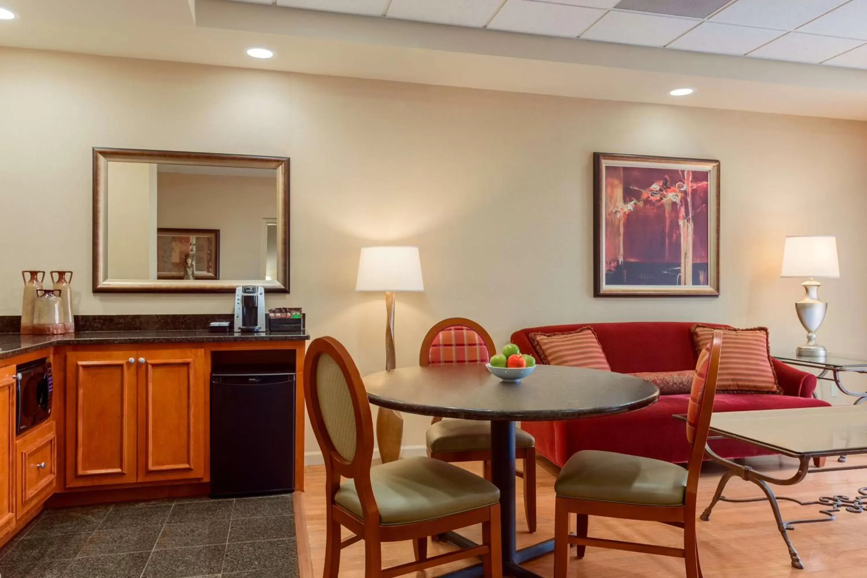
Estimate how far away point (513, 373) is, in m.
2.334
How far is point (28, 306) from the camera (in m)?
3.293
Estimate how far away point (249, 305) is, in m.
3.488
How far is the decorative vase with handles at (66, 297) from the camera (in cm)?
337.7
